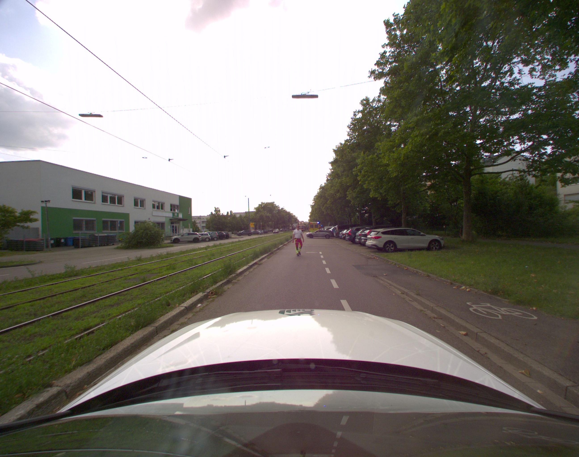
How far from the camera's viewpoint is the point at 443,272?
638 centimetres

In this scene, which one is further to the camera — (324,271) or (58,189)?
(58,189)

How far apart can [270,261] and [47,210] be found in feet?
78.2

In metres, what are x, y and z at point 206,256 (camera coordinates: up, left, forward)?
(-1.69, 5.20, 12.89)

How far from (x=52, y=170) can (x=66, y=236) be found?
736 cm

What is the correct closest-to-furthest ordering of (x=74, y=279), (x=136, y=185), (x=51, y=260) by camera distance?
(x=74, y=279)
(x=51, y=260)
(x=136, y=185)

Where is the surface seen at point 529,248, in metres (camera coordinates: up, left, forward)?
(-1.02, -11.59, 10.65)

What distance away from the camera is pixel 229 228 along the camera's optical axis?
65.5 metres

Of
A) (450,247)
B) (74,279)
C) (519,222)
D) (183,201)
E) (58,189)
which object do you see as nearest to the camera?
(74,279)

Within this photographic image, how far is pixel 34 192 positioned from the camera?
22996 mm

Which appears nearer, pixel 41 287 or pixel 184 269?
pixel 41 287

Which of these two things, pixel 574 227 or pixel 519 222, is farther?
pixel 519 222

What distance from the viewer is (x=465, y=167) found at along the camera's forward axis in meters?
14.7

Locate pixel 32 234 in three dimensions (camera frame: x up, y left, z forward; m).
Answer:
(-0.77, 26.90, 22.35)

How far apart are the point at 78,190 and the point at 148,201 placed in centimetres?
1161

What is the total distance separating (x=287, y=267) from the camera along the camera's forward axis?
8.54 meters

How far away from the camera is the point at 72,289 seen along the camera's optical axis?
591 cm

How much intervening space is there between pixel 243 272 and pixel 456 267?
687 centimetres

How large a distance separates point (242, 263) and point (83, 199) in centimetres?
3108

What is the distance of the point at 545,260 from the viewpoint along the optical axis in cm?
686

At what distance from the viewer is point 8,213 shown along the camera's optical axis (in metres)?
12.6

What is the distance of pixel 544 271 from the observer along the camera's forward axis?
5707 millimetres

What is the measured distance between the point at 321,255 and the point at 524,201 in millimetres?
18351
